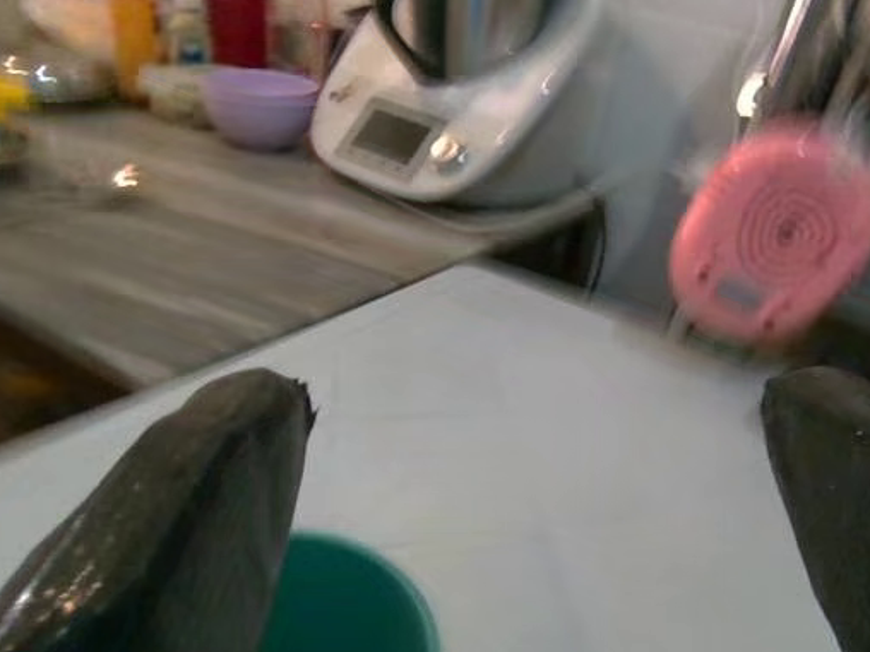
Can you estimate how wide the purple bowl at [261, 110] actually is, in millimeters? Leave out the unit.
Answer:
127
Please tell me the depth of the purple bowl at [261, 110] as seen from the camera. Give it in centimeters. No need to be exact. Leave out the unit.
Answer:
84
